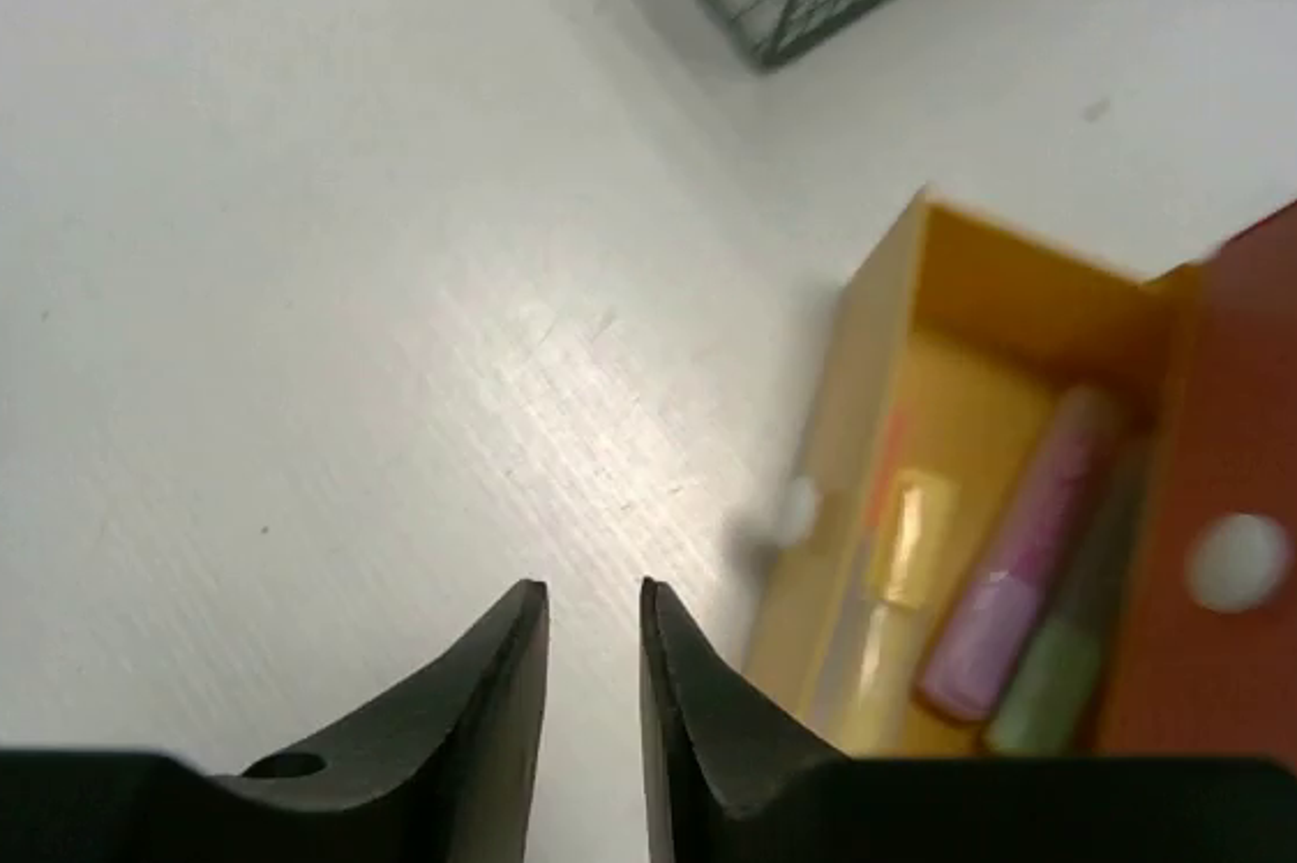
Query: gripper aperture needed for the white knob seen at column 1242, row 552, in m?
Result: I'd say 0.02 m.
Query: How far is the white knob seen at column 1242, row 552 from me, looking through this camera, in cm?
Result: Close to 19 cm.
